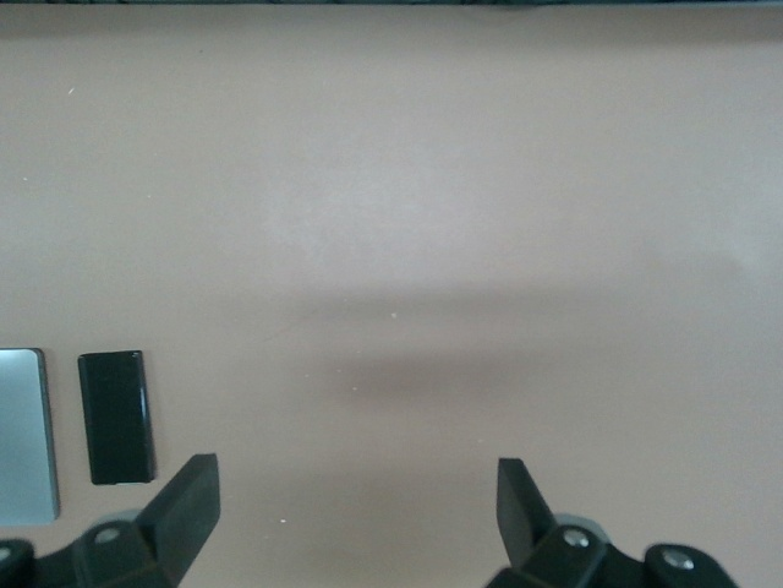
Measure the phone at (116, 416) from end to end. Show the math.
Physical size ≈ 15.6 cm
Edge pixels: (110, 353), (124, 482)
Size in the image = √((124 - 110)² + (482 - 353)²) = 130 px
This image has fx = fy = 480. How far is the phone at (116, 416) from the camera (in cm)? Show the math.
Depth = focal length × physical size / size in the image = 480 × 15.6 / 130 = 57.6 cm
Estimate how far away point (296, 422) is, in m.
0.556
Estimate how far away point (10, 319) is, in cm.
54.4
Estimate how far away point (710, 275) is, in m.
0.541
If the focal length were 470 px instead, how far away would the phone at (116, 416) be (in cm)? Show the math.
Depth = focal length × physical size / size in the image = 470 × 15.6 / 130 = 56.4 cm
